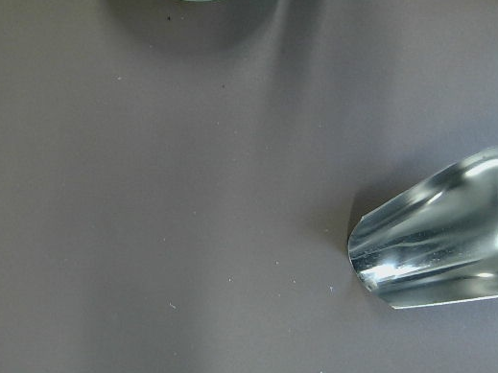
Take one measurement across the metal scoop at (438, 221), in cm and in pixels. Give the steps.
Actual size ≈ 8.9 cm
Edges: (433, 175), (449, 303)
Apparent size = √((449 − 433)² + (303 − 175)²) = 129 px
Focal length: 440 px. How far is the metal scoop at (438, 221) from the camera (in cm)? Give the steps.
Depth = focal length × actual size / apparent size = 440 × 8.9 / 129 = 30.4 cm
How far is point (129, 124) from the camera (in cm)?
33.2
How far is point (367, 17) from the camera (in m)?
0.328
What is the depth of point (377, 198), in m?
0.327
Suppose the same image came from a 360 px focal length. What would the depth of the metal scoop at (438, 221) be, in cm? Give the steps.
Depth = focal length × actual size / apparent size = 360 × 8.9 / 129 = 24.8 cm
